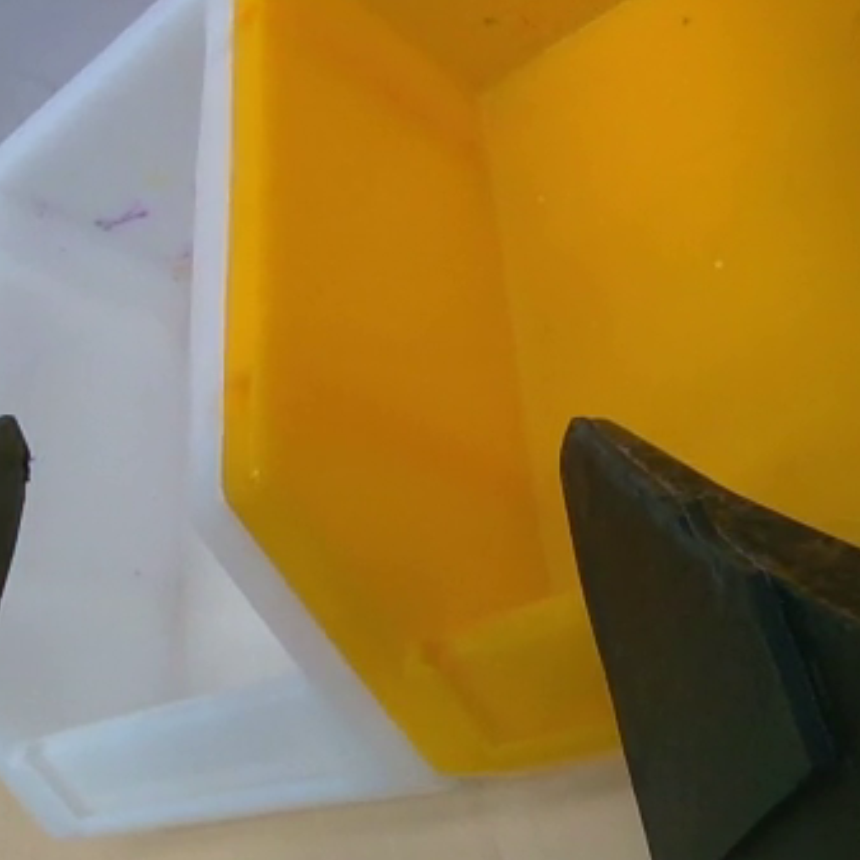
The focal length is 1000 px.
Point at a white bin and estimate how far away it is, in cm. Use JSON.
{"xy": [108, 242], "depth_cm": 31.3}
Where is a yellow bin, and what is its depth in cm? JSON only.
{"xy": [662, 110], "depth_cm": 22.0}
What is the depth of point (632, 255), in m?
0.213
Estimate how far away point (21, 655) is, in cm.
24.2
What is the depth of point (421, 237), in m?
0.217
